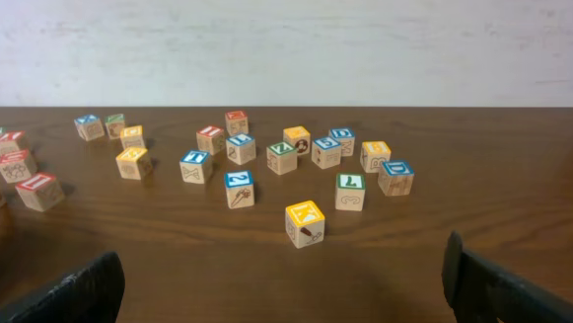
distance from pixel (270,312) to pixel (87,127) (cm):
41.9
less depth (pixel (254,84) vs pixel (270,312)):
pixel (270,312)
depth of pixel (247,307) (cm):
25.9
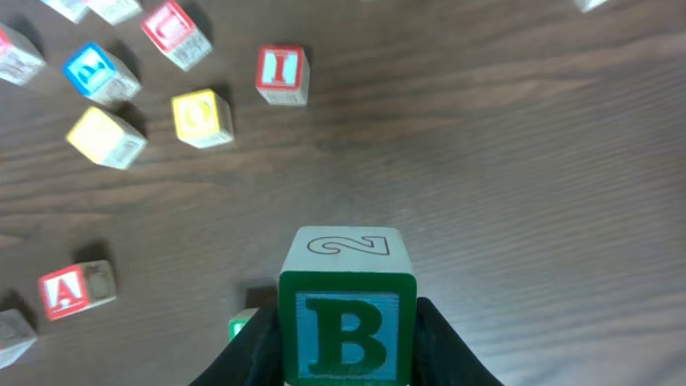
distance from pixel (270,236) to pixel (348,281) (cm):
20.1
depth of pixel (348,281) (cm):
7.8
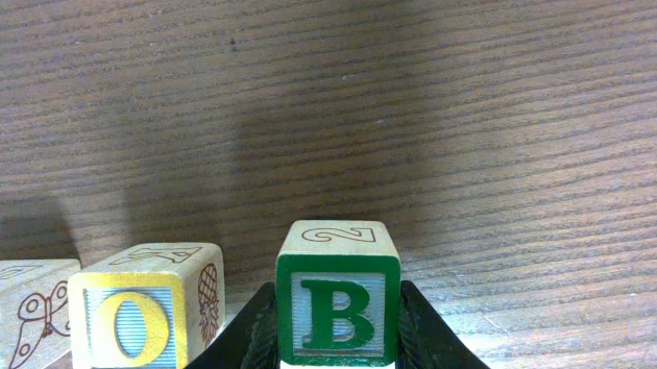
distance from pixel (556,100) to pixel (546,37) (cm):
2.1
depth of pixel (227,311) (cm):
11.6
